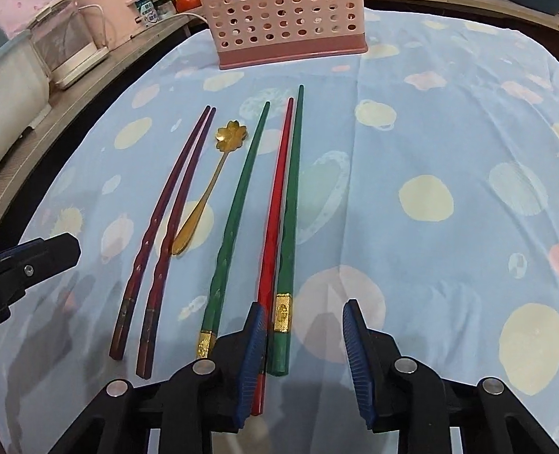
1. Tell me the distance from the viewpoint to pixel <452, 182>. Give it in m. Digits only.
0.159
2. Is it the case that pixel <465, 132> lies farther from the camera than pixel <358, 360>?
Yes
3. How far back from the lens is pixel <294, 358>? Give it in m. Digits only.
0.127
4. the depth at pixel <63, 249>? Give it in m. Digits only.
0.128
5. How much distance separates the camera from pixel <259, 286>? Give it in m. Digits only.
0.151
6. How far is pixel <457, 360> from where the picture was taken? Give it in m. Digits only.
0.106
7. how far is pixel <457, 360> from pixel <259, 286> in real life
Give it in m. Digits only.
0.105
